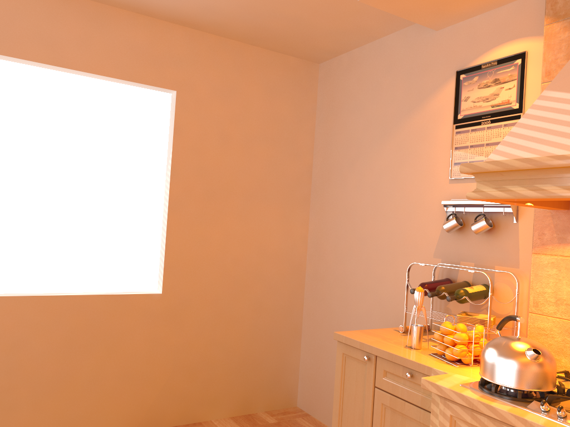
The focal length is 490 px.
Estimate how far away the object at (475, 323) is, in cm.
233.8
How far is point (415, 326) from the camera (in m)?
2.255
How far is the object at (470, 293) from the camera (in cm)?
239.1
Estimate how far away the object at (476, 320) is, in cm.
233.8
